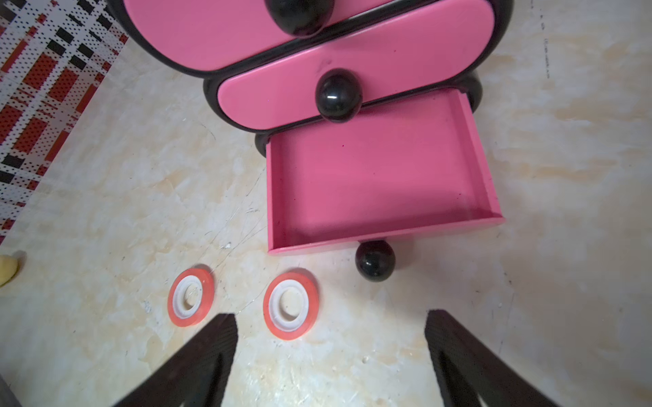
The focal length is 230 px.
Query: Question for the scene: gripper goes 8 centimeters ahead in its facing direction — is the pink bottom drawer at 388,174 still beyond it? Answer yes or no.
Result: yes
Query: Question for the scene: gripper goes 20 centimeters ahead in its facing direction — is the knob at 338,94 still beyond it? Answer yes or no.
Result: no
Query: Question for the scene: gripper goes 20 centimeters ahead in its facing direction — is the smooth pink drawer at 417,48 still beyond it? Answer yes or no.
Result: no
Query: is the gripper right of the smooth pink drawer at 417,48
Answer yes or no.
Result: no
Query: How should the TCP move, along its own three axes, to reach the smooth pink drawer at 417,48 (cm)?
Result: 5.2 centimeters to the right, then 10.3 centimeters up, then 9.6 centimeters forward
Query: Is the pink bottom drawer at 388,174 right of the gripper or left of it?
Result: right
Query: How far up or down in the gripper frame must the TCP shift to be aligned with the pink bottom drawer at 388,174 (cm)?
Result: 1.4 centimeters up
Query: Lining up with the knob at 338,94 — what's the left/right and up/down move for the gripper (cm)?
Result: 0.5 centimeters to the right, then 8.0 centimeters up
